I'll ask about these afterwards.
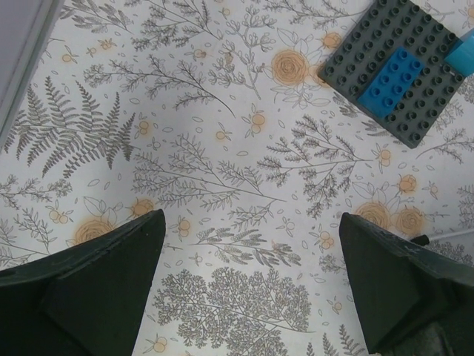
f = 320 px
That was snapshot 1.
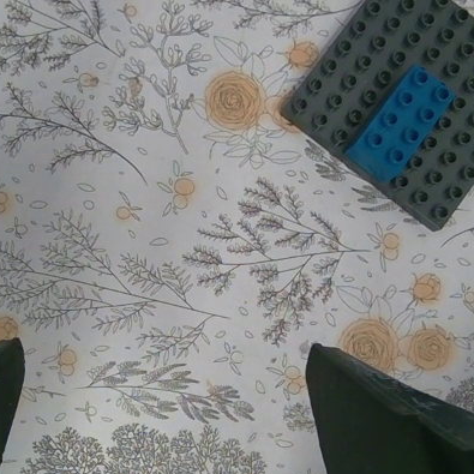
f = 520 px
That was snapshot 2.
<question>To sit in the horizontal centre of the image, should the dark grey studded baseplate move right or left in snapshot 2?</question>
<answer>Left.</answer>
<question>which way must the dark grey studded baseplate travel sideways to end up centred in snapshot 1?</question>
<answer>Left.</answer>
